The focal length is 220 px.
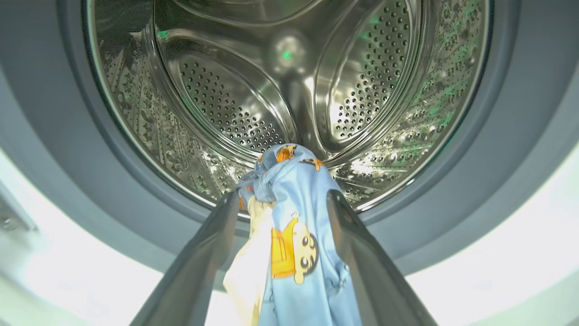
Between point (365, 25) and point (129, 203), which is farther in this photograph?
point (365, 25)

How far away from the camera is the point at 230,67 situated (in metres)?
0.438

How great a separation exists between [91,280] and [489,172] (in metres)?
0.313

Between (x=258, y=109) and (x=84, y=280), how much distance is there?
0.393 meters

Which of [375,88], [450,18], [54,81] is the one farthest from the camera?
[375,88]

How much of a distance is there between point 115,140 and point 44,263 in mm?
109

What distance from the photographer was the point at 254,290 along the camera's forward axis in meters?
0.170

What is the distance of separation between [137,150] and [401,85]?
47.1 centimetres

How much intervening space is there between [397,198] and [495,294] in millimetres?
112

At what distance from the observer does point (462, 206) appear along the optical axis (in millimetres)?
157

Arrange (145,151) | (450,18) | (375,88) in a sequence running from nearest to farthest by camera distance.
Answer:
(145,151) → (450,18) → (375,88)

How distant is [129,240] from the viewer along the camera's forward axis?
158 millimetres

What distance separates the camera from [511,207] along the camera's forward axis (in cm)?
14.3

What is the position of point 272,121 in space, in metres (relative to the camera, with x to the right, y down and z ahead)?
(-0.036, -0.081, 0.505)

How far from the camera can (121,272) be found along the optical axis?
171 millimetres

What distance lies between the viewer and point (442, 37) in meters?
0.362

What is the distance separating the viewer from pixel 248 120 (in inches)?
19.94

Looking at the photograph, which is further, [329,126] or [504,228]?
[329,126]

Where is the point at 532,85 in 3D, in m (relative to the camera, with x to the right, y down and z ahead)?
(0.139, -0.040, 0.117)

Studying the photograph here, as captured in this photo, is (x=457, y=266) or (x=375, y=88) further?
(x=375, y=88)

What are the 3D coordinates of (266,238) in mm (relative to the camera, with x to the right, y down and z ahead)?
(-18, 68, 183)

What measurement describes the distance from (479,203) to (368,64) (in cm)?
36.6

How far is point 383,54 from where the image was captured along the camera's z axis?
1.417 ft
